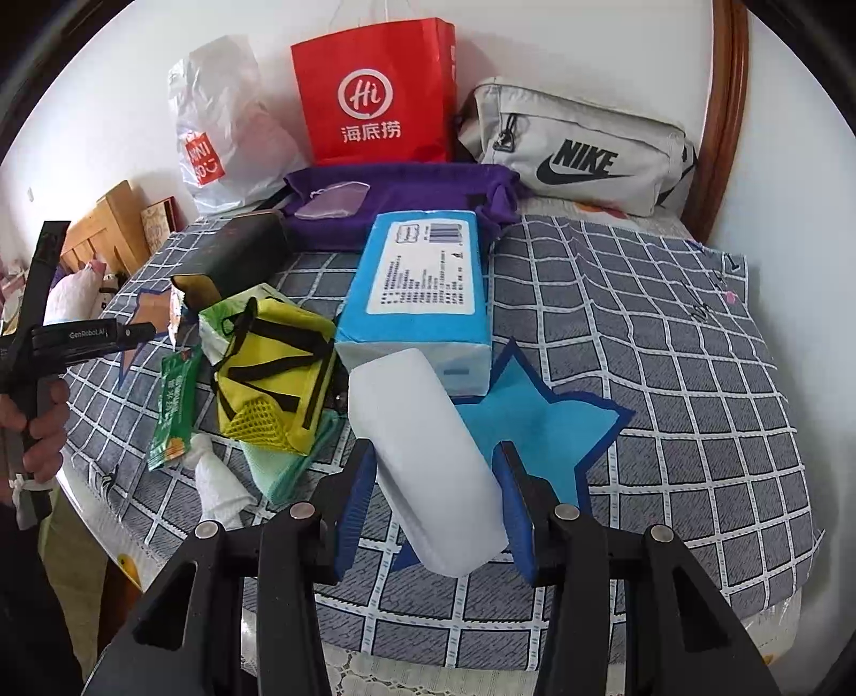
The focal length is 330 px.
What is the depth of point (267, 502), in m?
0.17
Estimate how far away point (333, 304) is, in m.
0.28
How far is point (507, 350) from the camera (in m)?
0.24
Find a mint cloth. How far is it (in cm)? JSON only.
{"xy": [274, 469], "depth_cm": 17.1}
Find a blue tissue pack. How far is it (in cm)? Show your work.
Position in the image: (417, 288)
Endpoints: (345, 303), (484, 303)
Span in the image = 484 - 345 = 139 px
Physical span ≈ 8.5 cm
Depth = focal length · physical span / span in the image = 330 · 8.5 / 139 = 20.2 cm
